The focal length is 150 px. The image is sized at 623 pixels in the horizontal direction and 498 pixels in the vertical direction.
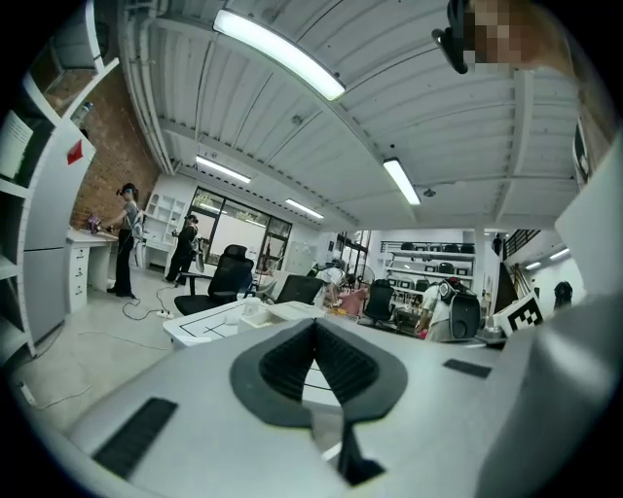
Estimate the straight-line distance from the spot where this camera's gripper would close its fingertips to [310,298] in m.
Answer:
1.667

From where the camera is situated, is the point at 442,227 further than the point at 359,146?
Yes

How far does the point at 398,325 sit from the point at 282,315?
307.9 centimetres

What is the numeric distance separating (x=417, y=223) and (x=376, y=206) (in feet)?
3.755

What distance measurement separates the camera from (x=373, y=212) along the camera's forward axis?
3854mm

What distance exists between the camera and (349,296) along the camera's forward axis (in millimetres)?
2998

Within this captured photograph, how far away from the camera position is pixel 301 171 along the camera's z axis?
2.819 m

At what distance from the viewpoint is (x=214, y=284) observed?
1493mm

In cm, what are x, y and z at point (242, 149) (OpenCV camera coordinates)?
(-135.5, -187.8, 233.3)

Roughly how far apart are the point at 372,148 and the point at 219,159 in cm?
308.2

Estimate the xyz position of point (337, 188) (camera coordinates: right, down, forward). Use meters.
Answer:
(0.523, -1.344, 3.159)

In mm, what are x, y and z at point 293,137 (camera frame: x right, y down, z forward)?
(-316, -1694, 1939)

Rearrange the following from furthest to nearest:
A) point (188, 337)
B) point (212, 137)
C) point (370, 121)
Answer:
point (212, 137), point (370, 121), point (188, 337)

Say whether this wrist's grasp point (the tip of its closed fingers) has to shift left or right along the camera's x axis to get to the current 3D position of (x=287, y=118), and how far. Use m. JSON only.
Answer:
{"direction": "left", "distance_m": 0.363}

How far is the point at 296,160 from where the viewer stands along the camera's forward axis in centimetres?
247.7

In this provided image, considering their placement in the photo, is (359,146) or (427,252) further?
(427,252)

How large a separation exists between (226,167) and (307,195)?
1.913m

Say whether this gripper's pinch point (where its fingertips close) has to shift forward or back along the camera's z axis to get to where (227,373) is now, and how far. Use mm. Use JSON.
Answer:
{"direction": "back", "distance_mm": 55}

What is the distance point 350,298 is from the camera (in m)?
2.985

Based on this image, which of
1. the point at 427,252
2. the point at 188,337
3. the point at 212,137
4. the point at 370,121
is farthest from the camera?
the point at 427,252

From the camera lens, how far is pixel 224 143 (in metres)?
2.187

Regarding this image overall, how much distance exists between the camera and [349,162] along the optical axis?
2246 millimetres

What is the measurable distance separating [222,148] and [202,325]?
10.136 feet

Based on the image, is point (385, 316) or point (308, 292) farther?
point (385, 316)

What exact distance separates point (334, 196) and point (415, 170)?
6.499ft

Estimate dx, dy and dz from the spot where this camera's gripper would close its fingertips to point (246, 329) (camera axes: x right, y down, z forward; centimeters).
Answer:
(-23.5, 22.3, 32.3)

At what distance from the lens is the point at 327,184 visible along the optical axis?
10.134ft
